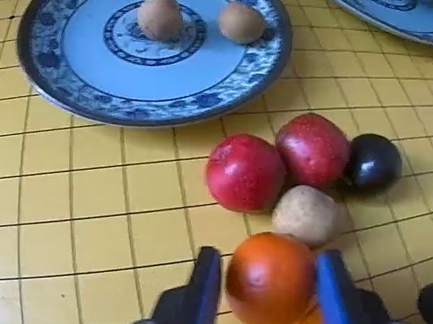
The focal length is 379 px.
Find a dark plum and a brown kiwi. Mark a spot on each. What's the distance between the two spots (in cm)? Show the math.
Dark plum: pixel (372, 162), depth ≈ 15.5 cm
Brown kiwi: pixel (308, 214), depth ≈ 13.5 cm
Gap across the image ≈ 3.5 cm
Depth gap = 15.5 - 13.5 = 2.0 cm
Distance = √(gap across the image² + depth gap²) = √(3.5² + 2.0²) = 4.0 cm
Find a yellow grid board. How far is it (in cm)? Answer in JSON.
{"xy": [35, 173], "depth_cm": 14.0}
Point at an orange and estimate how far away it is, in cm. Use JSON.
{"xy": [271, 279], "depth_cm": 11.4}
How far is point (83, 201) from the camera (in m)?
0.140
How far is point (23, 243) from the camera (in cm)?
12.4
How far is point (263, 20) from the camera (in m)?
0.192
